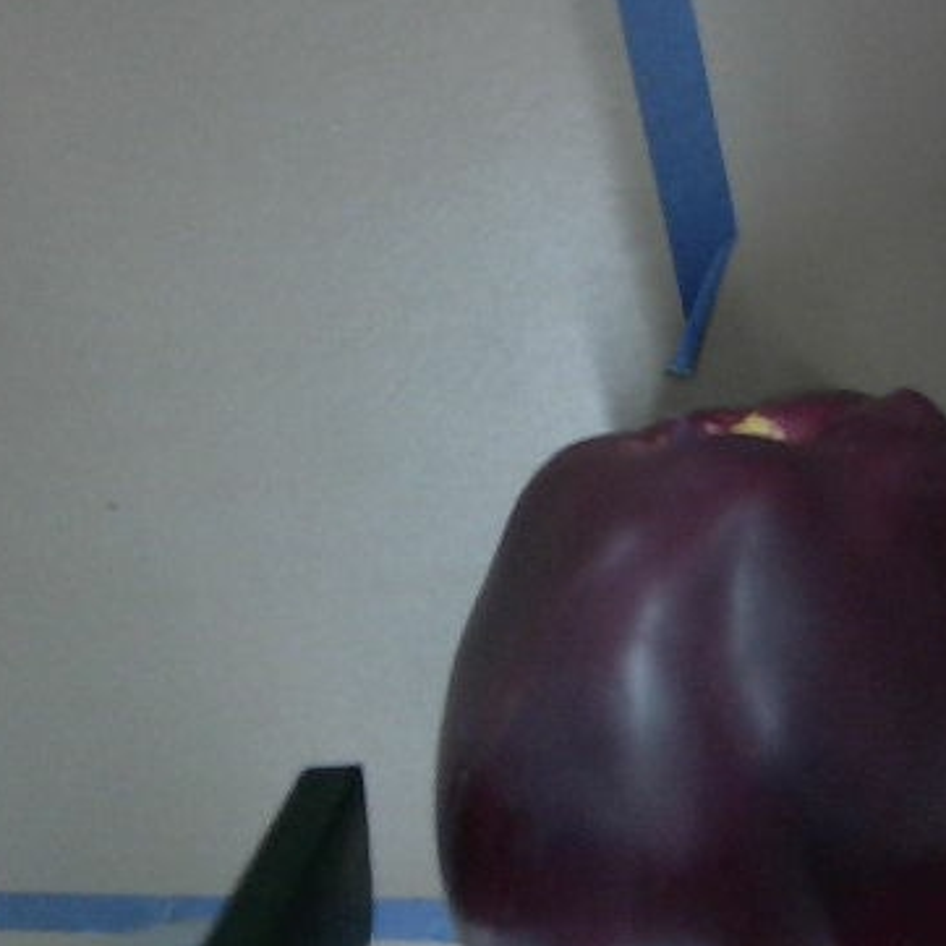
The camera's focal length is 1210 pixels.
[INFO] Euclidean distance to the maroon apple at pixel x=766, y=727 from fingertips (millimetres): 41
